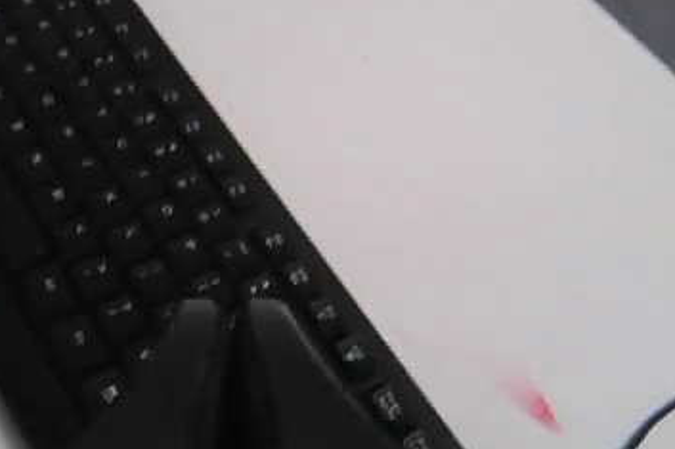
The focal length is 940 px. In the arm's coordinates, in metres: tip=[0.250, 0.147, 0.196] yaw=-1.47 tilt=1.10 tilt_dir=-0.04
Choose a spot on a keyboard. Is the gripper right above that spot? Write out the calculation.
Keyboard: at (73, 192)
Where the gripper would land: below the image
Gap right in the image ~ -0.003 m
Gap up in the image ~ 0.188 m
Image right, in the arm's axes = (cos(yaw), sin(yaw)) = (cos(-1.47), sin(-1.47)) = (0.101, -0.995)
Image up, in the arm's axes = (-sin(yaw), cos(yaw)) = (0.995, 0.101)
Move = gap right * image right + gap up * image up = -0.003 * (0.101, -0.995) + 0.188 * (0.995, 0.101) = (0.187, 0.022) m
New position = tip + move = (0.250, 0.147) + (0.187, 0.022) = (0.437, 0.169) m
Distance to move = sqrt(0.187**2 + 0.022**2) = 0.188 m
Lined up (within 0.02 m)? 0.188 >= 0.02, so no
